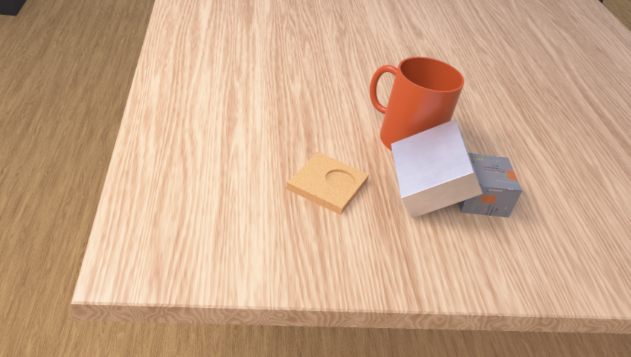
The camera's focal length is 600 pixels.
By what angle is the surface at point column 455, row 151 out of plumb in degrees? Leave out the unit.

55

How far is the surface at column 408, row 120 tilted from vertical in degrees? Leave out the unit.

0

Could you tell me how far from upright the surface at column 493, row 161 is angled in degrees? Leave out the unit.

90

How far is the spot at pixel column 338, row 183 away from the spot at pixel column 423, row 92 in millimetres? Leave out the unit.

159

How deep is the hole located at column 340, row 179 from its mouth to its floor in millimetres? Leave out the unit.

4

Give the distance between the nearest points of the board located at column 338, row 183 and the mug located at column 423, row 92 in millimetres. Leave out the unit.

81

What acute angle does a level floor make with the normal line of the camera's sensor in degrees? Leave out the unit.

39

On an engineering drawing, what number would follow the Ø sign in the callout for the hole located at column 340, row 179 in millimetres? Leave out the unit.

38

